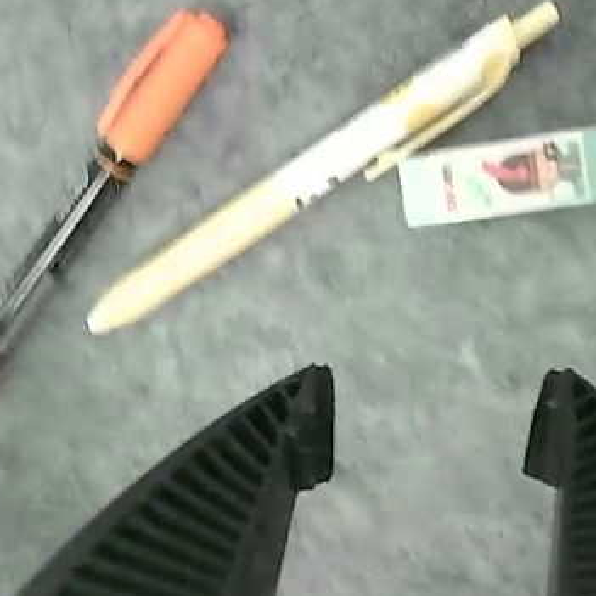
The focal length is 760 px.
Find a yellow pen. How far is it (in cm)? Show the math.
Location: (311, 172)
Opposite edges: (92, 332), (557, 16)
Size in pixels = sqrt((557 - 92)^2 + (332 - 16)^2) = 562 px
Actual size: about 14.4 cm
Distance from the camera = focal length * actual size / size in pixels = 760 * 14.4 / 562 = 19.5 cm
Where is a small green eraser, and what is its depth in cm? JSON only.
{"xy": [534, 168], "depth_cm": 17.3}
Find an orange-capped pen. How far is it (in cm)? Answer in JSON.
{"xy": [68, 250], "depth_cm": 20.9}
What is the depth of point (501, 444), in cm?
19.5
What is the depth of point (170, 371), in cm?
21.1
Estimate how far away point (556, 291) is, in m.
0.189
